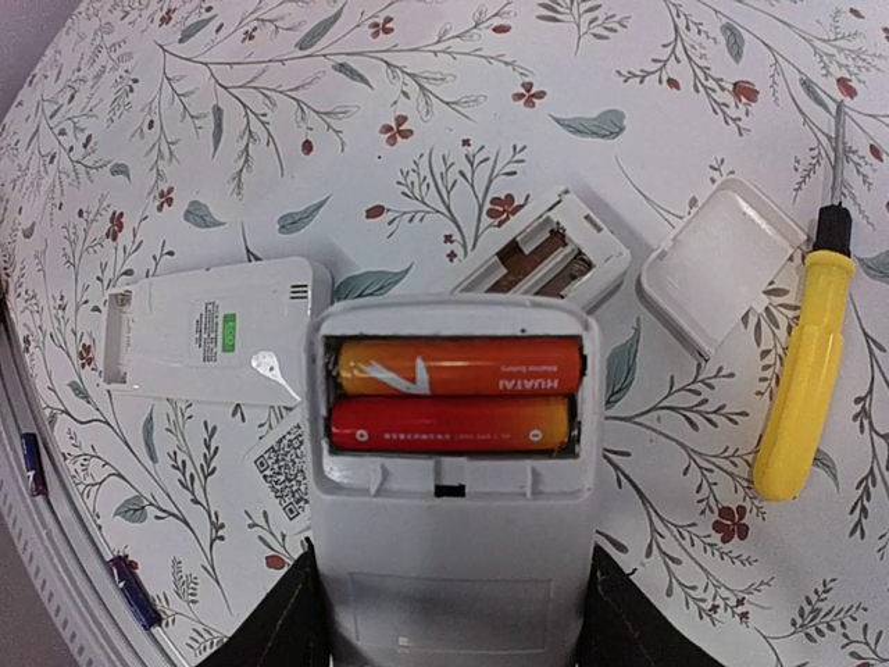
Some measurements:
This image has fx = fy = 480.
Along whichever side is longest, how long is the battery at (x=378, y=367)? Give it in mm. Roughly is fine. Digits only.
=> 42
between the screwdriver at (x=798, y=417) and the battery at (x=378, y=367) which is further from camera
=> screwdriver
